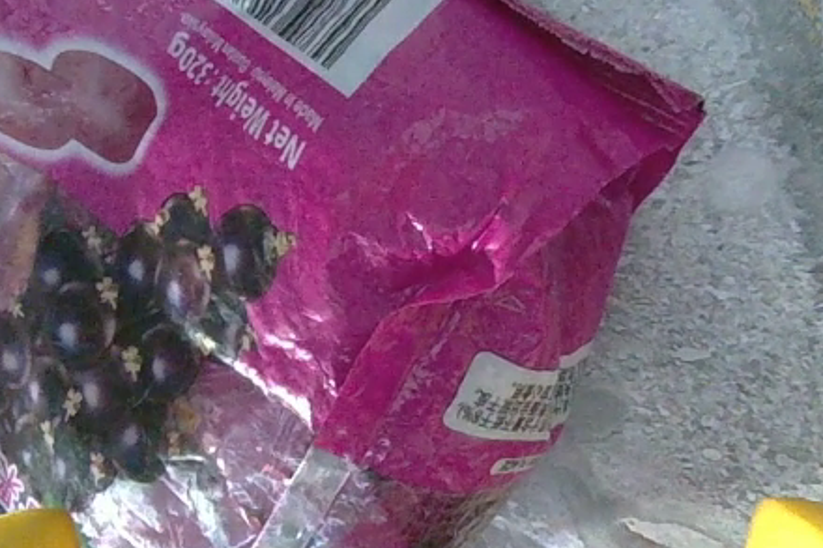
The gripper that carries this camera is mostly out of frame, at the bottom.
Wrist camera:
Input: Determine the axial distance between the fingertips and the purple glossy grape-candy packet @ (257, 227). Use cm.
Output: 3.5 centimetres.
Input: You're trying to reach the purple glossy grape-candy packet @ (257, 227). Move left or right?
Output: Left.
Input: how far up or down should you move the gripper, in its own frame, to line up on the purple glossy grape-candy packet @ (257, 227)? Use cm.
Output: 2.9 centimetres up.
